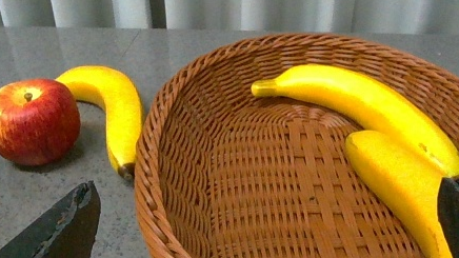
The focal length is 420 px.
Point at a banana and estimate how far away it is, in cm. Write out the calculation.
Pixel: (364, 99)
Edge pixels: (281, 73), (452, 143)
Size in the image = √((452 - 281)² + (143 - 73)²) = 185 px
Physical size ≈ 16.0 cm
Depth = focal length · physical size / size in the image = 420 · 16.0 / 185 = 36.3 cm
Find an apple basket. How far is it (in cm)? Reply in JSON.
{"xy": [264, 231], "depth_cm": 27.9}
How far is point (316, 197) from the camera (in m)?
0.305
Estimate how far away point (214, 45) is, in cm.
58.4
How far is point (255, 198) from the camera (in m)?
0.305
